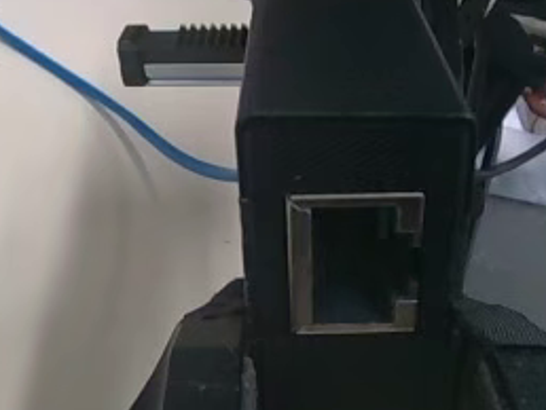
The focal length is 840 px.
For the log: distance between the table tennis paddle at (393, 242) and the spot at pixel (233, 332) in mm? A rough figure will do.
I can't see the table tennis paddle here.
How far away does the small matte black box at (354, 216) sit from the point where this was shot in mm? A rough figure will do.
79 millimetres or so.
